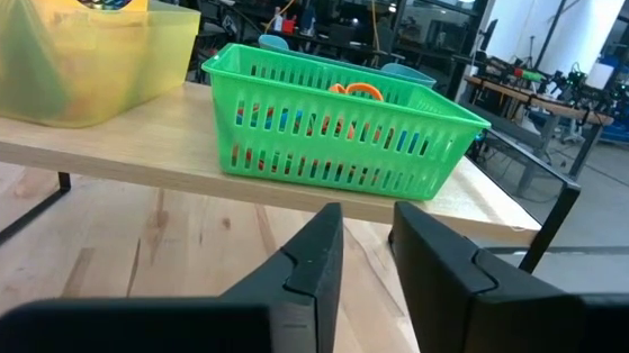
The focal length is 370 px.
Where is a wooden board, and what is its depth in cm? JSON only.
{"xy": [152, 147], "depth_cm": 21.5}
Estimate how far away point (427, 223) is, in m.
0.09
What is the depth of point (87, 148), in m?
0.20
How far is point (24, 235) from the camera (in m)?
0.32
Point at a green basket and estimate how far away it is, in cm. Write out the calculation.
Position in the image: (306, 135)
Edges: (213, 104), (463, 154)
Size in the image = sqrt((463 - 213)^2 + (154 - 104)^2) = 255 px
Physical size ≈ 13.6 cm
Distance from the camera = focal length * physical size / size in the image = 370 * 13.6 / 255 = 19.7 cm
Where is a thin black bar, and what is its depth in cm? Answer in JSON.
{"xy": [14, 228], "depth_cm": 32.6}
